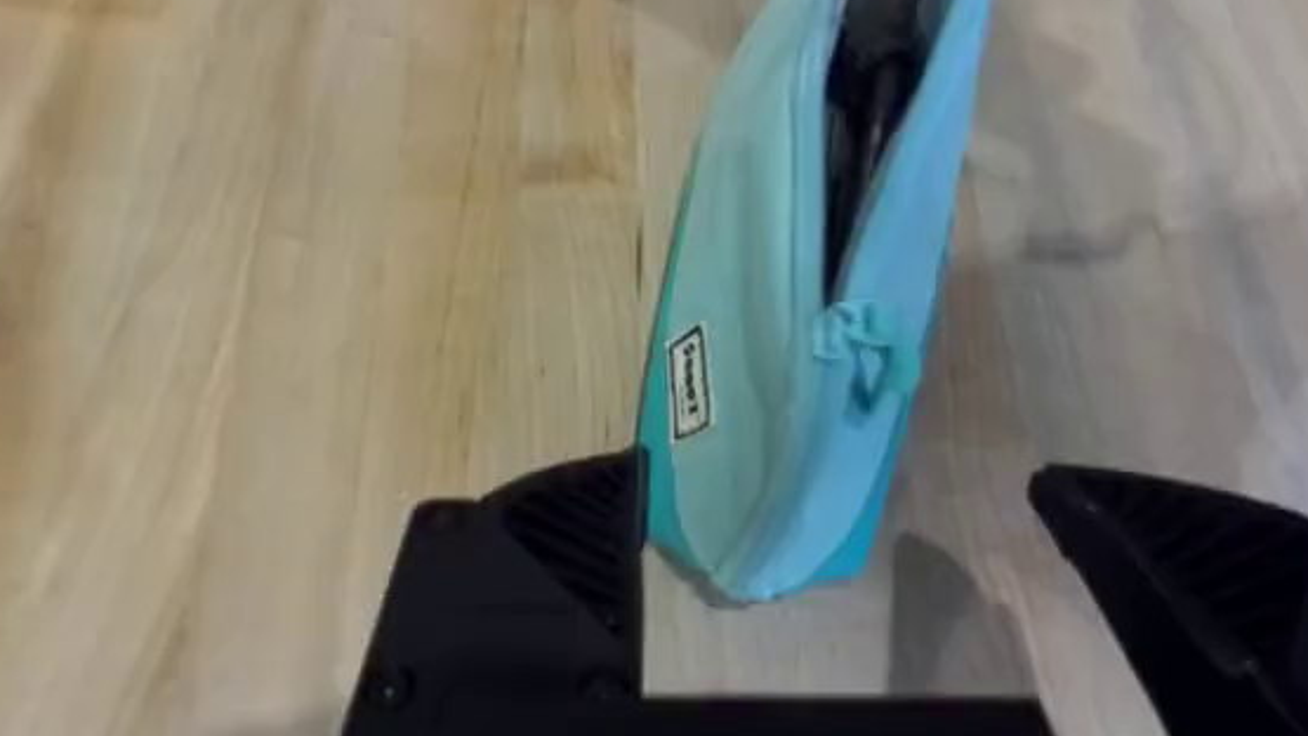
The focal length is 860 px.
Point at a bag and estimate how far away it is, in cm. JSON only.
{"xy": [811, 232], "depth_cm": 21.7}
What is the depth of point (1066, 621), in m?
0.279
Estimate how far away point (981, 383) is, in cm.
31.1
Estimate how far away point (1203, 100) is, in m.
0.378
